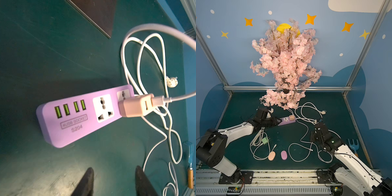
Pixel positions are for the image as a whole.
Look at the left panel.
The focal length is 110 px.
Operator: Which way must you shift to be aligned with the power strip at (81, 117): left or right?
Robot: left
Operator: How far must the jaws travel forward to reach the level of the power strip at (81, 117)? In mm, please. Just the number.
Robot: 55
